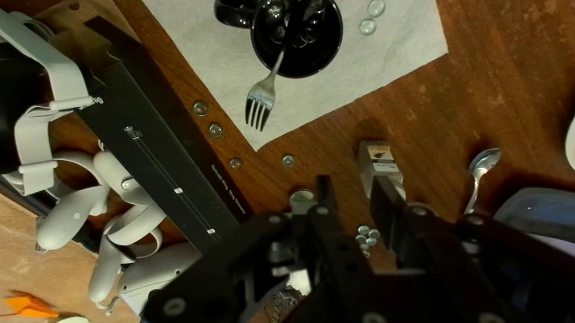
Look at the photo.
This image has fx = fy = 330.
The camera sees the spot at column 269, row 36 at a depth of 31 cm.
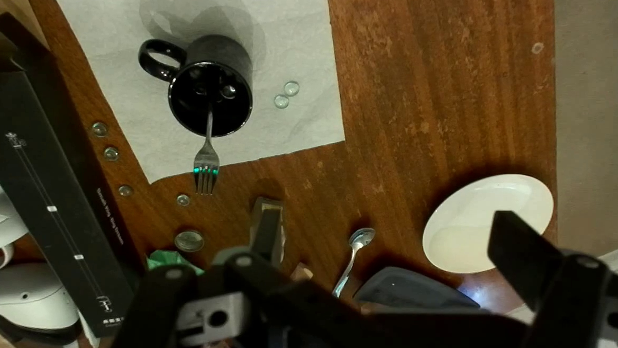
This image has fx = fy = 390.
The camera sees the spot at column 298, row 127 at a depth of 52 cm.
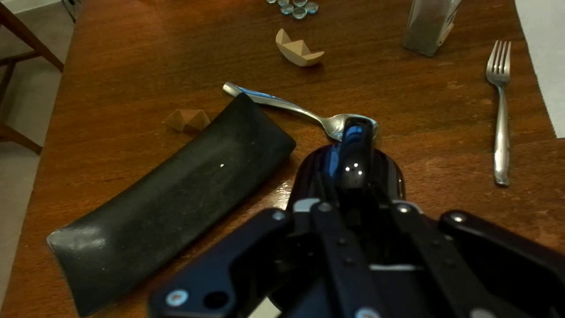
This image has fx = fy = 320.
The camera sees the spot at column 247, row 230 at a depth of 11 cm.
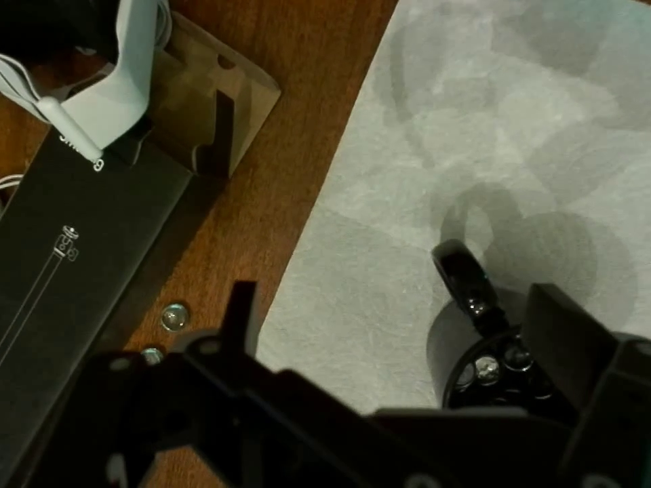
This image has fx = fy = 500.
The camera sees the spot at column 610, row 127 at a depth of 29 cm.
